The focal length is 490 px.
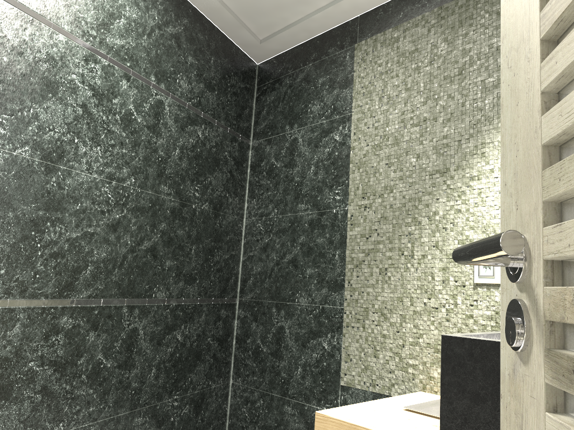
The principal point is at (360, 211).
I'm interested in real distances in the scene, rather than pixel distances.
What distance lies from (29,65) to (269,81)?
175 centimetres

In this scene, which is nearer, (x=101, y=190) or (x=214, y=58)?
(x=101, y=190)

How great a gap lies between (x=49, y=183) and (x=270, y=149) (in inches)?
61.1

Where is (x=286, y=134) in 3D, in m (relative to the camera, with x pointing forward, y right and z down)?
(3.27, -0.49, -0.52)

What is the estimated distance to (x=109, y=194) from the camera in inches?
90.3

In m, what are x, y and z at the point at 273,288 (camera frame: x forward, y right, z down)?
(3.12, -0.55, 0.49)

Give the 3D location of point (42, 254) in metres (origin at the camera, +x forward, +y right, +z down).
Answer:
(1.97, -1.28, 0.17)

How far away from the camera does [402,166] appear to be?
2.52 m

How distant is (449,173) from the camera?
2.31m

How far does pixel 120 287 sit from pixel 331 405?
4.04 feet

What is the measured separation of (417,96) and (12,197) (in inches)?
71.8

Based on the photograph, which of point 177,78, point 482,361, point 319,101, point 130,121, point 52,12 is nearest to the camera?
point 482,361

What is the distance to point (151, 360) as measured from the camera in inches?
101

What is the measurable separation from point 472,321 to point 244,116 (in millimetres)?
2199

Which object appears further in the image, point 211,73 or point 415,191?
point 211,73

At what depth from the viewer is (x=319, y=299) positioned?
2.81 meters

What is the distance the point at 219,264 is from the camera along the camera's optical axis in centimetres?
316

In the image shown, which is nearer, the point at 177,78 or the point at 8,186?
the point at 8,186

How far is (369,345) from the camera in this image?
8.20 ft

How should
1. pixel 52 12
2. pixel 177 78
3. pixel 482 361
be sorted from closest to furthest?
pixel 482 361 → pixel 52 12 → pixel 177 78

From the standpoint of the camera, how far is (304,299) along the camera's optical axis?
290cm

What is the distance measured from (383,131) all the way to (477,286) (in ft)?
3.28

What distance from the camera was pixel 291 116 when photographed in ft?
10.7
